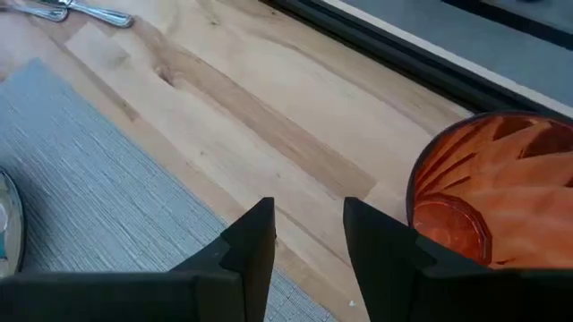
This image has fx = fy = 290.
1. 0.08 m: is the orange cup @ <488, 201> farther than that from the camera?
yes
2. Need depth of the surface at <395, 101> from the camera. [metres]
0.260
3. What's the z-distance of the surface at <200, 242> from the camera, in metres?
0.248
4. The surface at <168, 259> and the surface at <513, 262>: which one is nearer to the camera?
surface at <513, 262>
